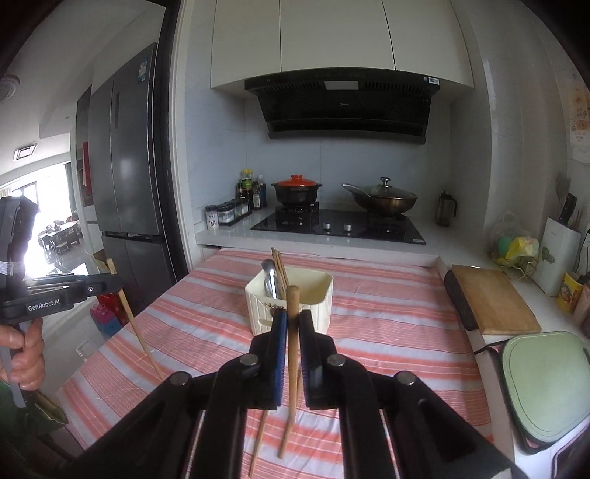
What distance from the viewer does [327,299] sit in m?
0.431

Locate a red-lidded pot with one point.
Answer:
(297, 192)

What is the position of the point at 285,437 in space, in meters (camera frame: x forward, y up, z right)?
(0.266, -0.283, -0.009)

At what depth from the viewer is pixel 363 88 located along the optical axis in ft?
2.675

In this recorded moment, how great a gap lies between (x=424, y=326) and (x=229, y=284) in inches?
22.49

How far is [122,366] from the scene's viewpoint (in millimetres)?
360

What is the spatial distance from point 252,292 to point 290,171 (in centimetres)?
104.3

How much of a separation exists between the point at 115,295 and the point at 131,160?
1171 millimetres

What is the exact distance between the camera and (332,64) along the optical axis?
69.5 cm

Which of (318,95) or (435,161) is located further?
(435,161)

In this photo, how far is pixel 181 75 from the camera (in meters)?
0.659

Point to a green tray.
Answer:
(546, 383)

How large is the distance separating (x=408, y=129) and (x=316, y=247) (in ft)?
2.713

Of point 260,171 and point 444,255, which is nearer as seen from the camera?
point 444,255

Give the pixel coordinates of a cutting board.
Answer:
(494,299)

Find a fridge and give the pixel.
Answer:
(125,184)

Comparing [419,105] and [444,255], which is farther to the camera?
[419,105]

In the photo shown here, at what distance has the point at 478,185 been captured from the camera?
0.698 meters

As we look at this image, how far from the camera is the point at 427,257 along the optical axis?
722mm

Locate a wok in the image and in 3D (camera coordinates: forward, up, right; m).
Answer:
[384,197], at (0.855, 0.234, 0.380)

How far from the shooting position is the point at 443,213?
103.2 centimetres

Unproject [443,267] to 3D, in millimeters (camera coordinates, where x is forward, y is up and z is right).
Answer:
(652, -43, 521)
